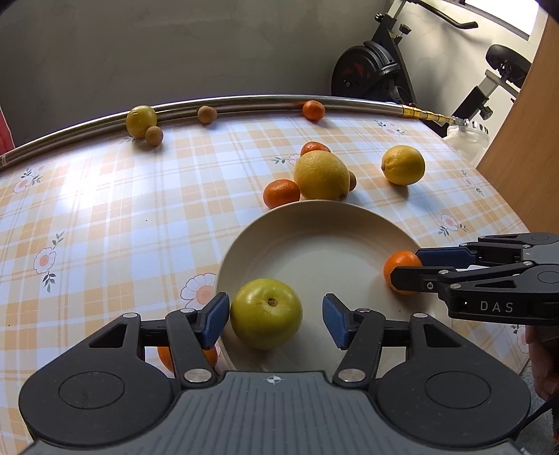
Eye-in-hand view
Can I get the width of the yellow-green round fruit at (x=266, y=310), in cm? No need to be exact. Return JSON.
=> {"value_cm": 4}
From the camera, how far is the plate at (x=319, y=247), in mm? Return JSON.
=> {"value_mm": 235}
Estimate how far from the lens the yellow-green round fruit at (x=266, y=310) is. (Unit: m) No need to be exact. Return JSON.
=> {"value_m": 0.14}
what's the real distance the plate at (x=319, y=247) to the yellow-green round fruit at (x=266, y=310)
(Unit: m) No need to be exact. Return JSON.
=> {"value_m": 0.11}
